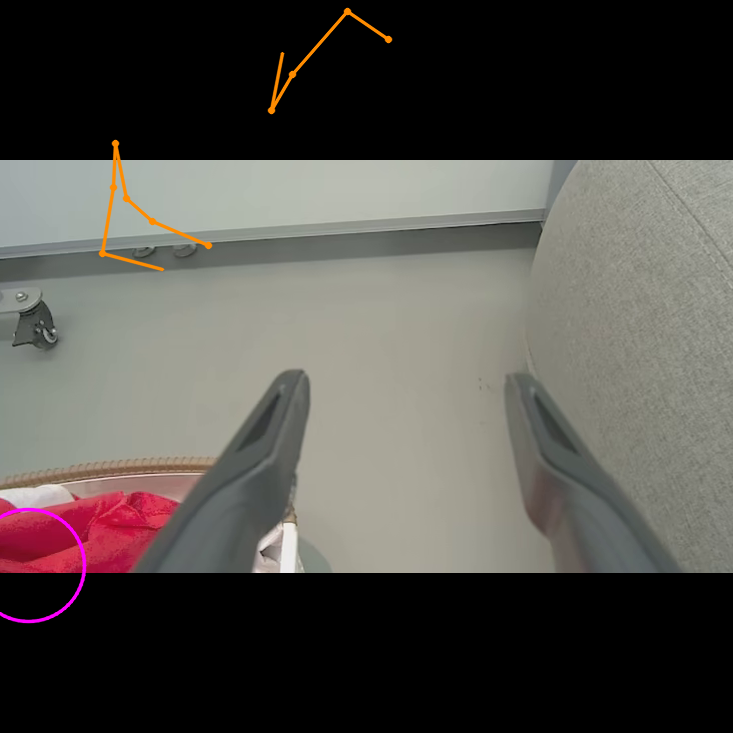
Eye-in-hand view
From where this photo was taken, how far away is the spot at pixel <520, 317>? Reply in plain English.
Roughly 646 millimeters.

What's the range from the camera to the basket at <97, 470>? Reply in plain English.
The camera is 397 millimeters from the basket at <97, 470>.

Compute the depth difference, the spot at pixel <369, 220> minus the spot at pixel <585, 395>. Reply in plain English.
That's about 380 millimeters.

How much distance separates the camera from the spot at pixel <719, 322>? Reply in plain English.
Approximately 214 millimeters.

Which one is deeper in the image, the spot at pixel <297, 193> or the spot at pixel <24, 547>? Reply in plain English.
Probably the spot at pixel <297, 193>.

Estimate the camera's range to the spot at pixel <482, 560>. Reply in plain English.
The camera is 462 millimeters from the spot at pixel <482, 560>.

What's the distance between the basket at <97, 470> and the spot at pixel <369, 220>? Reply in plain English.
Close to 465 millimeters.

